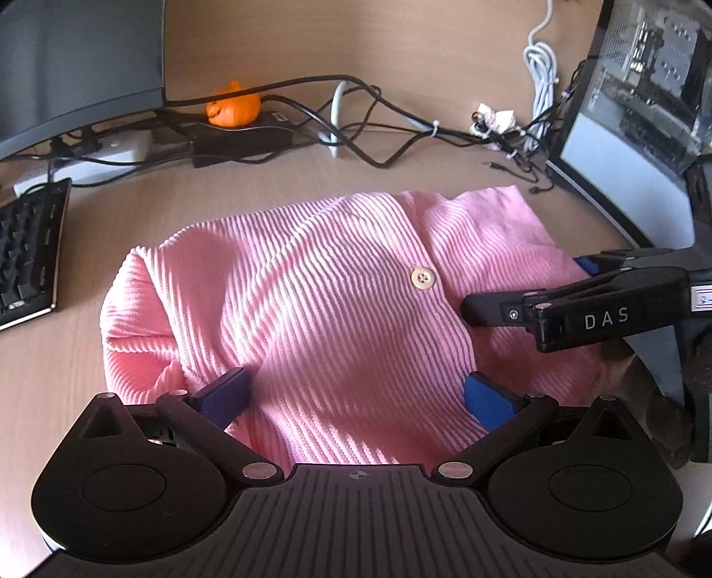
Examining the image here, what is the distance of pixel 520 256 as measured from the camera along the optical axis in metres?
0.192

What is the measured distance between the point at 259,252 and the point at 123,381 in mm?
94

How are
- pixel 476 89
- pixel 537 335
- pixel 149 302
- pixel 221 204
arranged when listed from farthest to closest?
pixel 476 89 > pixel 221 204 > pixel 149 302 > pixel 537 335

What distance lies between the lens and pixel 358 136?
1.224 ft

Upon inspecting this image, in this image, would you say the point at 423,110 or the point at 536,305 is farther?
the point at 423,110

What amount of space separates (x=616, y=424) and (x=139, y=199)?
342 millimetres

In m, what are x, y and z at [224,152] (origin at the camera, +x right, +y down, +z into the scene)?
(-0.129, -0.140, 0.292)

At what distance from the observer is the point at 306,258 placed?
16.2cm

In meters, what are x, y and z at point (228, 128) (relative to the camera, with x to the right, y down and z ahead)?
(-0.125, -0.164, 0.283)

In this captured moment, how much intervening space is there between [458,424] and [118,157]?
36.4cm

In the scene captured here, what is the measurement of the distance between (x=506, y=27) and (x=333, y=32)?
0.237 m

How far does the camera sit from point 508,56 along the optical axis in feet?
1.128

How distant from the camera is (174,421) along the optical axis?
0.248ft

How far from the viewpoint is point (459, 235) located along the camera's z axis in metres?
0.197

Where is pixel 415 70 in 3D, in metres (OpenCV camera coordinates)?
(0.073, -0.280, 0.345)

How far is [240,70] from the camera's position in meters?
0.290

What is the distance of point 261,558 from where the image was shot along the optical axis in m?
0.038

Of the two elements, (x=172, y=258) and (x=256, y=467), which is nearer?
(x=256, y=467)

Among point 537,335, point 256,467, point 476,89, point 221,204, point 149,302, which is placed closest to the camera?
point 256,467

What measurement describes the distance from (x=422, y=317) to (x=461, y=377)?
0.112ft

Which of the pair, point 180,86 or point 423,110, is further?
point 423,110

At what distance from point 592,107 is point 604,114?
0.022 m

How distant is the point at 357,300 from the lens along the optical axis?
0.153m
